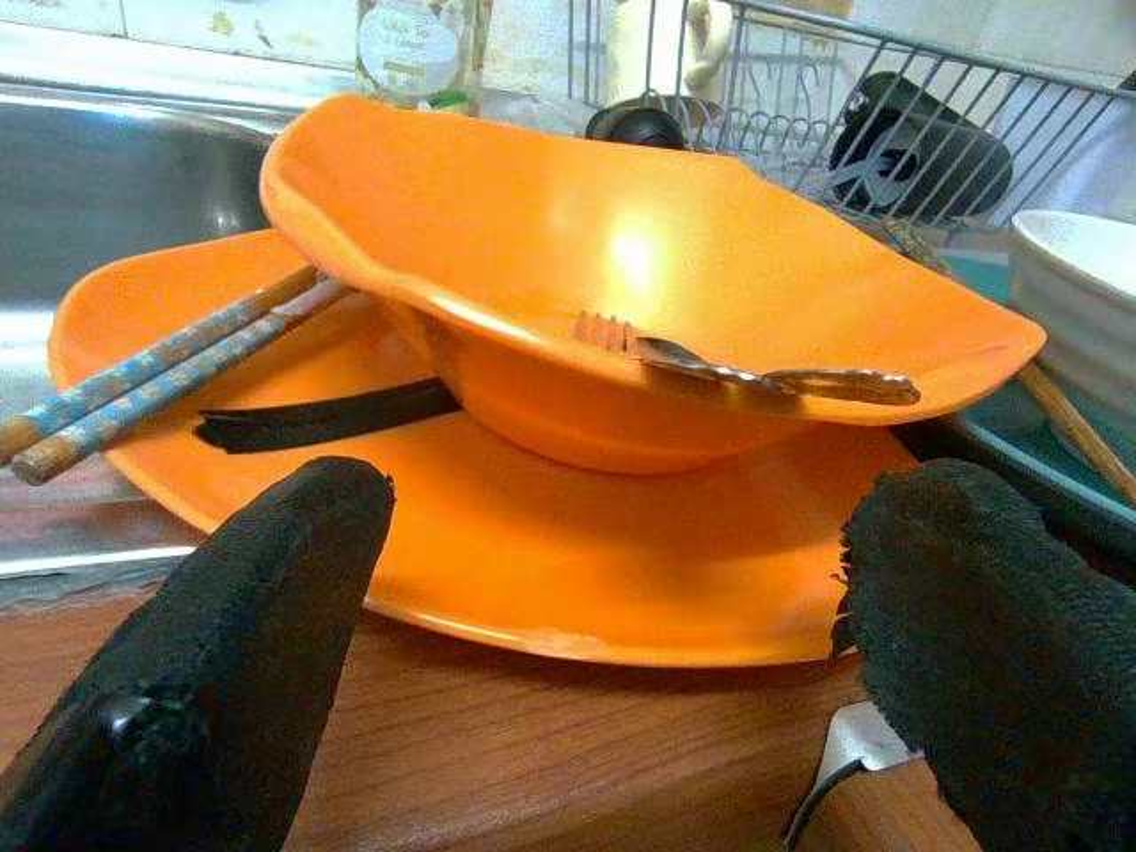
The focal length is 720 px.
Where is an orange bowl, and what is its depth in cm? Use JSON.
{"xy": [490, 231], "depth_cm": 24.4}
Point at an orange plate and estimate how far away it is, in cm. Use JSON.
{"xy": [522, 551], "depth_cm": 15.3}
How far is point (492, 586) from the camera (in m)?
0.142
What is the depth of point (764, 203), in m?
0.257
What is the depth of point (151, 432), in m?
0.148
